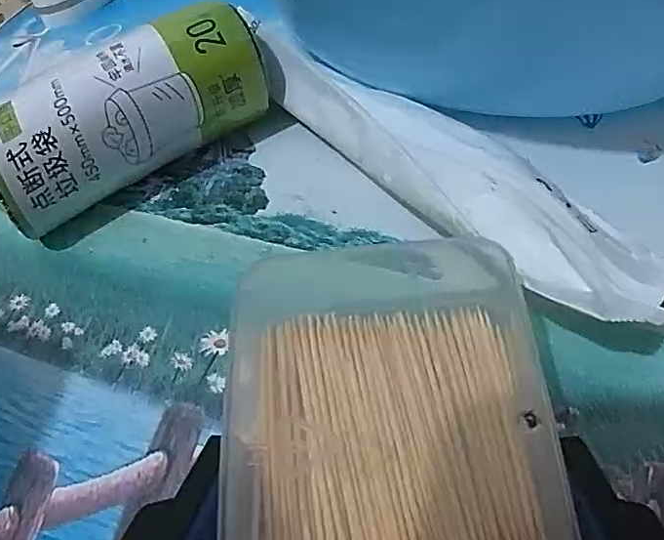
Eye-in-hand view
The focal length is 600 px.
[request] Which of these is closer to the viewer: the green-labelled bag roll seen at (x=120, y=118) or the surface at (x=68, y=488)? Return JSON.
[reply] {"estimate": "surface at (x=68, y=488)"}
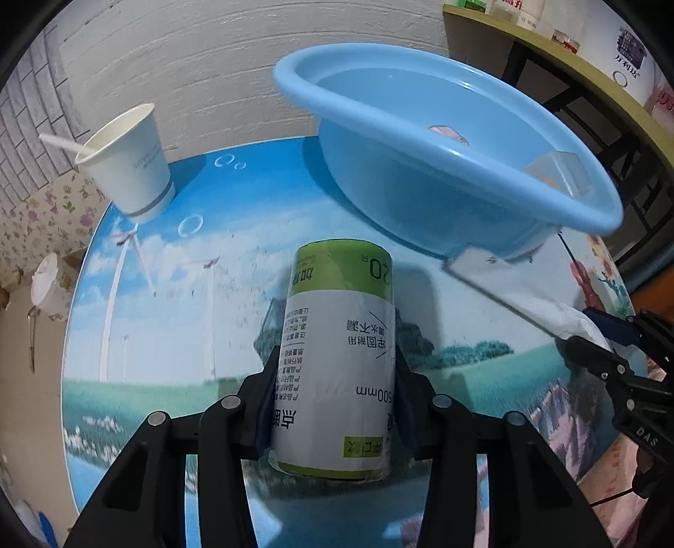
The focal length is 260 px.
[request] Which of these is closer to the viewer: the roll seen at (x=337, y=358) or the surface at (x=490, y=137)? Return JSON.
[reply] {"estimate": "roll seen at (x=337, y=358)"}
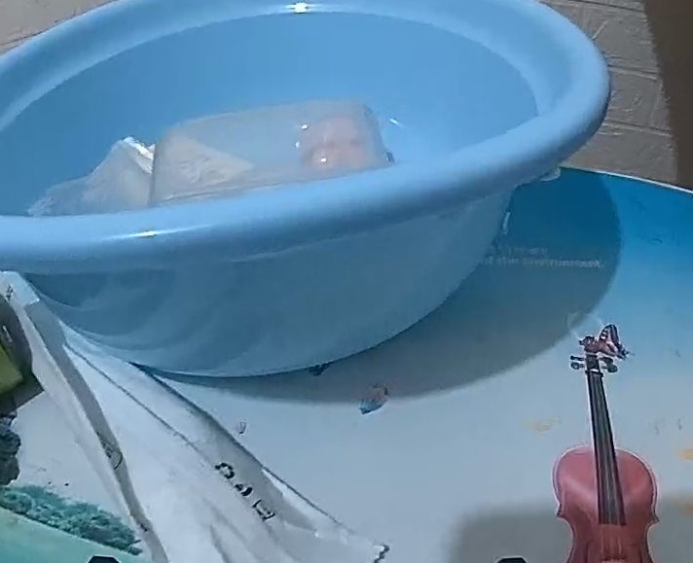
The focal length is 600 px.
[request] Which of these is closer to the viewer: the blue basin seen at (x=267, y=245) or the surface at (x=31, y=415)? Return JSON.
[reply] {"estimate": "blue basin seen at (x=267, y=245)"}
